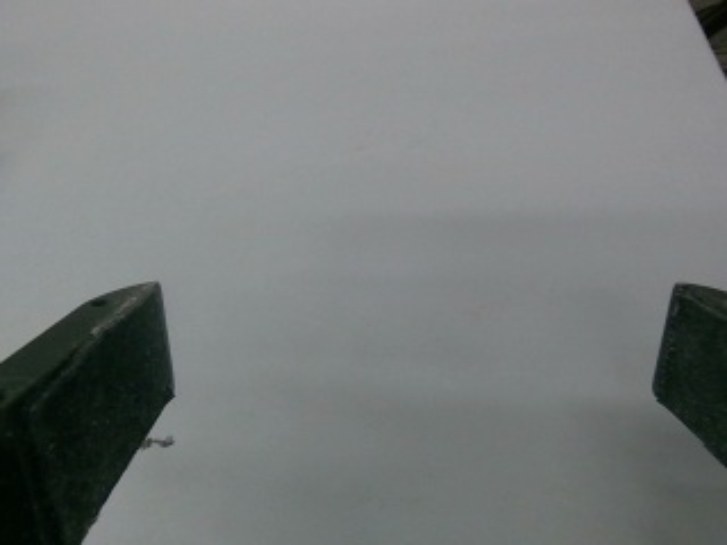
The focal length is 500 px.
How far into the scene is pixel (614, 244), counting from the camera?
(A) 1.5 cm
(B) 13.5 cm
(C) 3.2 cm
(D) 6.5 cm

B

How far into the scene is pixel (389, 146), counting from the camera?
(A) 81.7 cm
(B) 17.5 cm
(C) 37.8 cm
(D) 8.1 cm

B

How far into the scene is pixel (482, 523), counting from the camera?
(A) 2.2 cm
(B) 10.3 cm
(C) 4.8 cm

B

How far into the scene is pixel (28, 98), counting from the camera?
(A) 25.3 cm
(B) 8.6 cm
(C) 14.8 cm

A

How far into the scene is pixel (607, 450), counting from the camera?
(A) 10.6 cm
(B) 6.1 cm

A

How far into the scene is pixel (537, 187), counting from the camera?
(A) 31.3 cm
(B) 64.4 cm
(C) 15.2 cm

C

